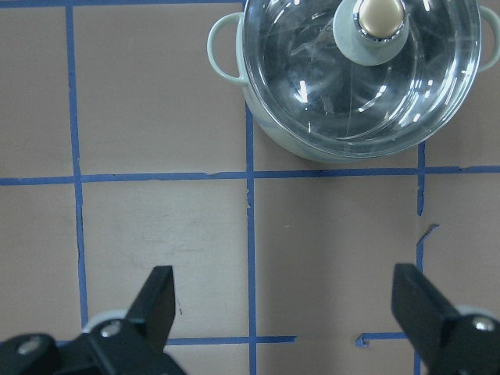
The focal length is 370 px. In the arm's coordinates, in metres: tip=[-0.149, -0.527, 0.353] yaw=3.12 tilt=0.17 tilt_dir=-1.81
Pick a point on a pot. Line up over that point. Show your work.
Pot: at (348, 80)
Where the gripper would land: (262, 203)
Error right in the picture ≈ 0.094 m
Error up in the picture ≈ 0.142 m
Picture right, in the arm's axes = (cos(yaw), sin(yaw)) = (cos(3.12), sin(3.12)) = (-1.000, 0.022)
Picture up, in the arm's axes = (-sin(yaw), cos(yaw)) = (-0.022, -1.000)
Move = error right * picture right + error up * picture up = 0.094 * (-1.000, 0.022) + 0.142 * (-0.022, -1.000) = (-0.097, -0.140) m
Target = tip + move = (-0.149, -0.527) + (-0.097, -0.140) = (-0.246, -0.667) m
Distance to move = sqrt((-0.097)^2 + (-0.140)^2) = 0.170 m
Lined up to begin with (within 0.02 m)? 0.170 >= 0.02, so no
